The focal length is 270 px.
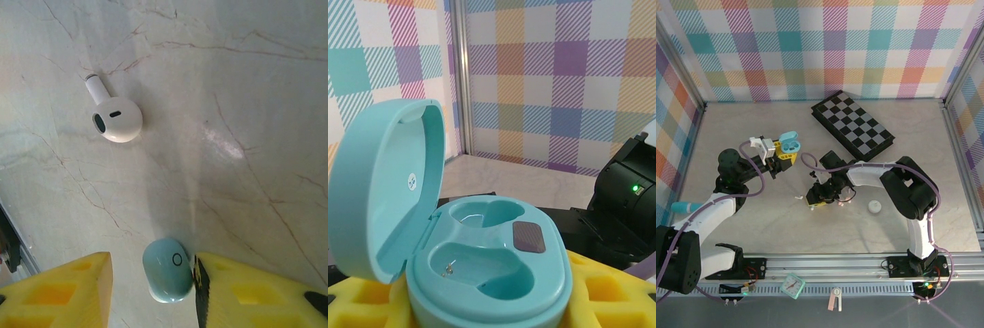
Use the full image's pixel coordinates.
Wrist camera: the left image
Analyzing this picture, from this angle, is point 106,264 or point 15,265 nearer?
point 106,264

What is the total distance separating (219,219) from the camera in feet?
0.269

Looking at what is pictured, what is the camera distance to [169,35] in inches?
2.97

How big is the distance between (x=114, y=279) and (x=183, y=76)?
0.115 metres

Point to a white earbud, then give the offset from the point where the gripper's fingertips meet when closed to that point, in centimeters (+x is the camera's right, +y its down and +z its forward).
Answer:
(114, 116), offset (-1.2, -5.0, -0.9)

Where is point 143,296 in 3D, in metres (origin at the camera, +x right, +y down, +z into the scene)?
(-0.010, 0.063, 0.127)

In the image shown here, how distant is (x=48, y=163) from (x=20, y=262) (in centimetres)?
20.6

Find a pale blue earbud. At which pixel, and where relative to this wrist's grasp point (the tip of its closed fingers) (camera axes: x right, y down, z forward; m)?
(167,270), offset (0.005, 0.000, -0.002)

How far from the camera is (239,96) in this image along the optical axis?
0.067 meters

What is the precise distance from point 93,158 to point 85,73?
3.7cm

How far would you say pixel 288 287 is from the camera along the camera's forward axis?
6.7 centimetres

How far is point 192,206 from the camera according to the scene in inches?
3.47

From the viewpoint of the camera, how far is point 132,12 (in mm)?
82

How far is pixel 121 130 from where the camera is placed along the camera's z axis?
0.277 feet

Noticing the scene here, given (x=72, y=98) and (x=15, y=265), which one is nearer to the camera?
(x=72, y=98)

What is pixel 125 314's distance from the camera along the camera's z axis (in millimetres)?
146

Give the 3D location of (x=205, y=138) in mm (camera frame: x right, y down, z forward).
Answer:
(12, -7, 77)
